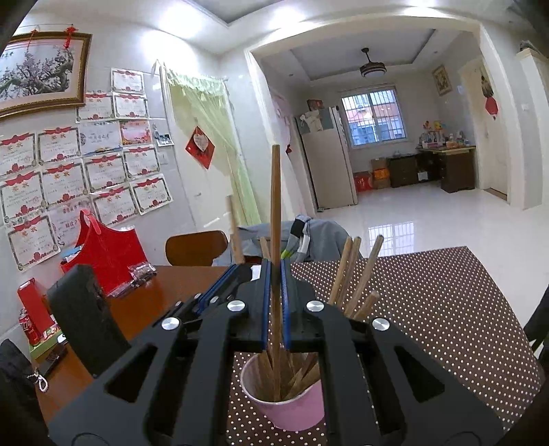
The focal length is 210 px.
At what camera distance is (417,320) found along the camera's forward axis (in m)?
0.268

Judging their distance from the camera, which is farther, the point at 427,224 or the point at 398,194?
the point at 398,194

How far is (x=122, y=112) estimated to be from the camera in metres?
0.925

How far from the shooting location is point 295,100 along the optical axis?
3.684 meters

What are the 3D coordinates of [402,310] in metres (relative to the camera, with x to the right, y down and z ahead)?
(0.226, 0.178, 0.302)

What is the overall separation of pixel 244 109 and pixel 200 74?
2.064 feet

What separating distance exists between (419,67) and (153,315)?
197.55 inches

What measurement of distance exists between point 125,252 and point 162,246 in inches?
16.75

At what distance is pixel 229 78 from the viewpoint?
2006 mm

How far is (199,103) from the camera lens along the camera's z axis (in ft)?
5.246

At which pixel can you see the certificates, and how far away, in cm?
(103, 171), 82.4 cm

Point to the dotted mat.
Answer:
[428, 308]

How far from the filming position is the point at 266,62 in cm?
248.5

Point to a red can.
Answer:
(29, 325)

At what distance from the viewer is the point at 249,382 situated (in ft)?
0.551

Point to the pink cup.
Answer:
[292, 408]

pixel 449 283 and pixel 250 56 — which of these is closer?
pixel 449 283

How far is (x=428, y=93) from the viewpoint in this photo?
303.1 cm

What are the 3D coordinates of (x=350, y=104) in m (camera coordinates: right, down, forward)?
(1.555, -2.241, 3.836)

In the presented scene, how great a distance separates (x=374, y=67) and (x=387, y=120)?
152.7 centimetres
